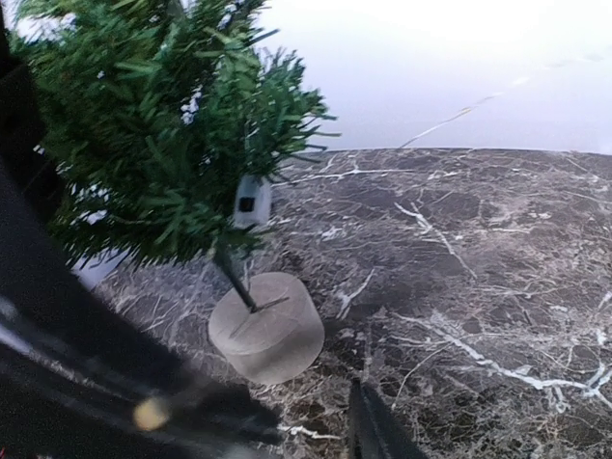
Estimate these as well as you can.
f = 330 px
the tree at (153, 124) camera distance	0.134 m
Euclidean the surface at (399, 157)–the tree at (153, 124)	0.458 m
camera-nearest of the surface at (325, 397) and the surface at (146, 204)	The surface at (325, 397)
estimated depth of the surface at (495, 146)	0.480 m
the surface at (491, 297) z-depth	0.257 m
distance camera to the surface at (471, 359)	0.220 m
direct distance the surface at (495, 146)–the surface at (300, 269)	0.385 m
